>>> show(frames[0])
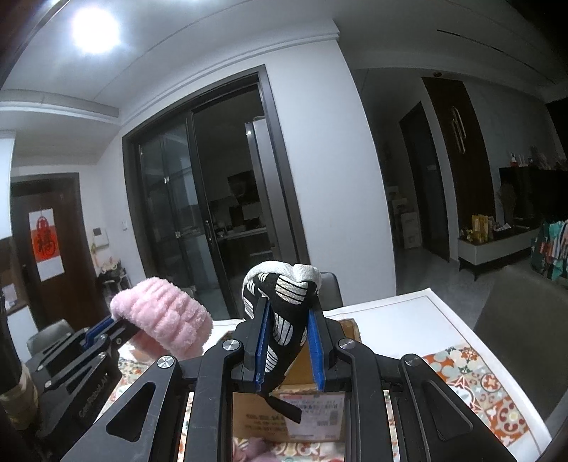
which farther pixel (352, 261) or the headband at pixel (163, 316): pixel (352, 261)
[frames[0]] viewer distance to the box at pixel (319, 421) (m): 0.21
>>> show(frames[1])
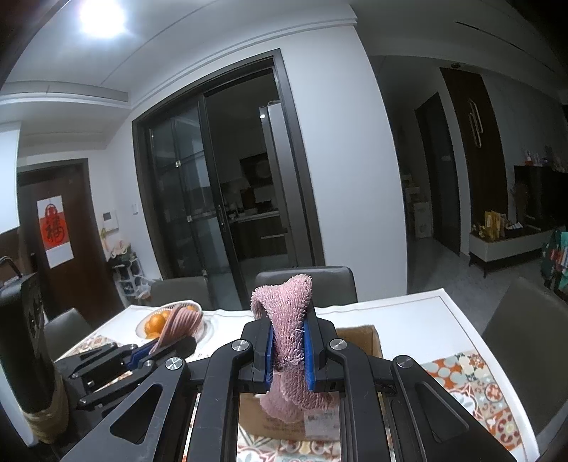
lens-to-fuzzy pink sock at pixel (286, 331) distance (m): 0.10
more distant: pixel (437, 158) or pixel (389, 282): pixel (437, 158)
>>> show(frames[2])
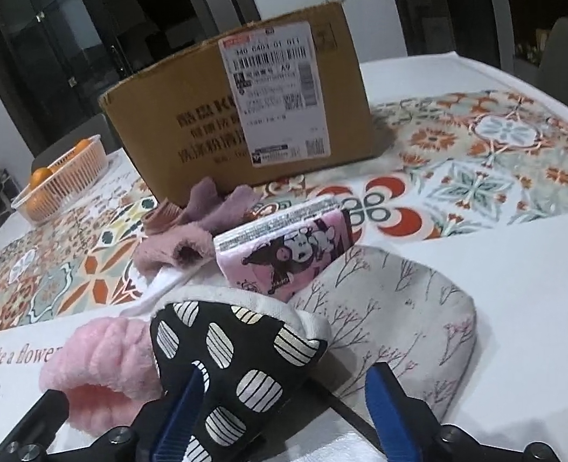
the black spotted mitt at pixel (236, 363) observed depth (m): 0.12
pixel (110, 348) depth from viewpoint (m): 0.14
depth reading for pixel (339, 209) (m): 0.17
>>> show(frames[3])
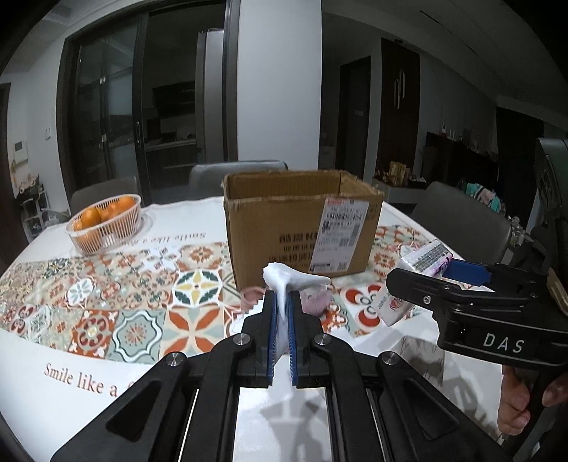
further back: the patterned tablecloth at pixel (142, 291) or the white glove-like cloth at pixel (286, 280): patterned tablecloth
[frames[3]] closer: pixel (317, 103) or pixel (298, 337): pixel (298, 337)
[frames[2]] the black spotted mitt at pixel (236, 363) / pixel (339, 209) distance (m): 0.09
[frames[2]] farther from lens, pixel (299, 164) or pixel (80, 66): pixel (80, 66)
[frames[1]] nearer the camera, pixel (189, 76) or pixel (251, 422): pixel (251, 422)
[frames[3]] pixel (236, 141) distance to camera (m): 1.36
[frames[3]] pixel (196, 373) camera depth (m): 0.06
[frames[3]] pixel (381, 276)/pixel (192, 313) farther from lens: pixel (381, 276)
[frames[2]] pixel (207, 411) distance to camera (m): 0.12
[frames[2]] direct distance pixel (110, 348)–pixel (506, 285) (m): 0.22
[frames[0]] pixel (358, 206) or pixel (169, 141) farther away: pixel (169, 141)
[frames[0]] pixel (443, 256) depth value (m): 2.45
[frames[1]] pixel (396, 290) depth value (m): 1.45
